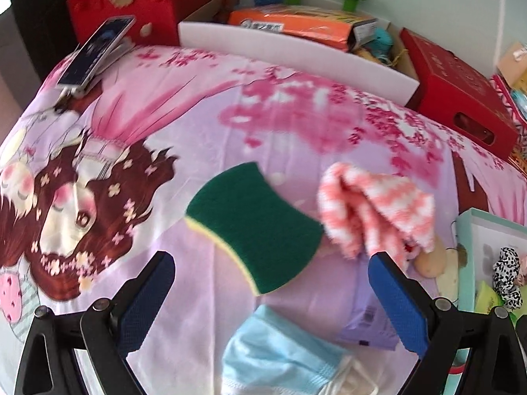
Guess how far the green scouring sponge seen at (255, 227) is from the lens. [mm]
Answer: about 175 mm
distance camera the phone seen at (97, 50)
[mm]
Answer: about 259 mm
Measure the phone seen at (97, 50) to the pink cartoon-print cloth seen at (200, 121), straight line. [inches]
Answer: about 9.4 in
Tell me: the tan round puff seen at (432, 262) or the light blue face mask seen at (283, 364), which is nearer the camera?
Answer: the light blue face mask
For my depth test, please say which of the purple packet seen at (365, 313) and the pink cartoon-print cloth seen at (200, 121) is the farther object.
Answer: the pink cartoon-print cloth
